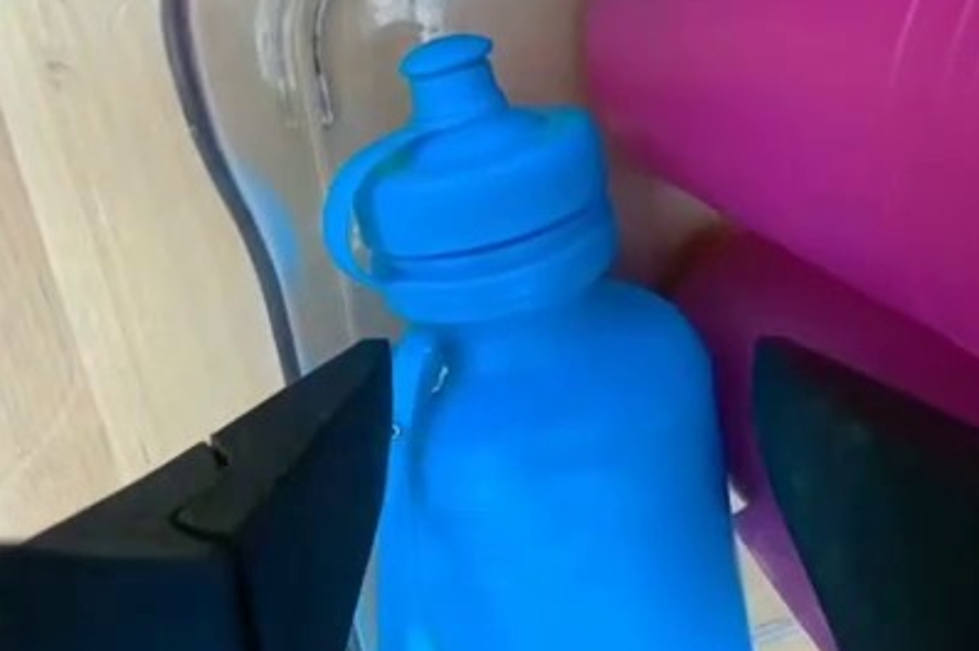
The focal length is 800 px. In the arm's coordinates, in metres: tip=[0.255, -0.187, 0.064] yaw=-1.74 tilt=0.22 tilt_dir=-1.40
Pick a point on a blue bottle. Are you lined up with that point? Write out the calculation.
Blue bottle: at (548, 511)
Going straight down, the gripper lands at: (574, 355)
Error right in the picture ≈ -0.005 m
Error up in the picture ≈ -0.020 m
Picture right, in the arm's axes = (cos(yaw), sin(yaw)) = (cos(-1.74), sin(-1.74)) = (-0.168, -0.986)
Picture up, in the arm's axes = (-sin(yaw), cos(yaw)) = (0.986, -0.168)
Move = error right * picture right + error up * picture up = -0.005 * (-0.168, -0.986) + (-0.020) * (0.986, -0.168) = (-0.019, 0.008) m
New position = tip + move = (0.255, -0.187) + (-0.019, 0.008) = (0.236, -0.179) m
Length of the move = sqrt((-0.019)^2 + 0.008^2) = 0.021 m
Lined up (within 0.02 m)? 0.021 >= 0.02, so no
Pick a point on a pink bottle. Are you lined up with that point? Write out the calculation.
Pink bottle: at (958, 117)
Going straight down, the gripper lands at: (574, 355)
Error right in the picture ≈ 0.028 m
Error up in the picture ≈ 0.037 m
Picture right, in the arm's axes = (cos(yaw), sin(yaw)) = (cos(-1.74), sin(-1.74)) = (-0.168, -0.986)
Picture up, in the arm's axes = (-sin(yaw), cos(yaw)) = (0.986, -0.168)
Move = error right * picture right + error up * picture up = 0.028 * (-0.168, -0.986) + 0.037 * (0.986, -0.168) = (0.032, -0.034) m
New position = tip + move = (0.255, -0.187) + (0.032, -0.034) = (0.287, -0.221) m
Length of the move = sqrt(0.032^2 + (-0.034)^2) = 0.047 m
Lined up (within 0.02 m)? 0.047 >= 0.02, so no
